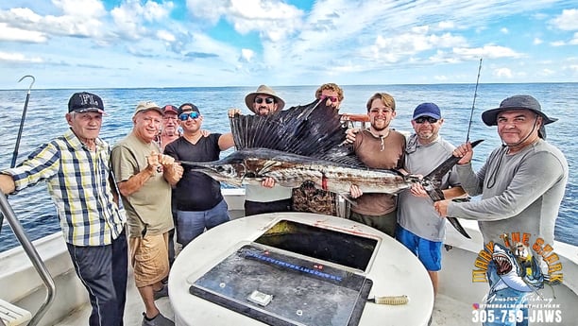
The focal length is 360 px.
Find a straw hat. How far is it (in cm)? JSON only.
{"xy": [263, 92], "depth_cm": 288.5}
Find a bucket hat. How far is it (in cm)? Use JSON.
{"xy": [518, 105], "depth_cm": 191.4}
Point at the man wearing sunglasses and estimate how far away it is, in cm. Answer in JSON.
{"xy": [416, 199], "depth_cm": 254.6}
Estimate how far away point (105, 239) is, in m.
2.126
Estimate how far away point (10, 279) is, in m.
2.233
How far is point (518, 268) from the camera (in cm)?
199.2
